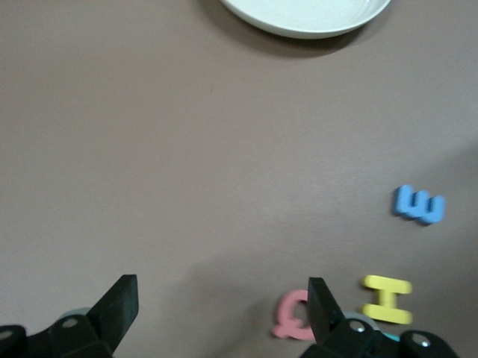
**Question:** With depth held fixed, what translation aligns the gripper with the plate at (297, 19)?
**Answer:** 6.6 cm to the right and 21.3 cm up.

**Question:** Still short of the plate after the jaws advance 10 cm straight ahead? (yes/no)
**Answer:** Yes.

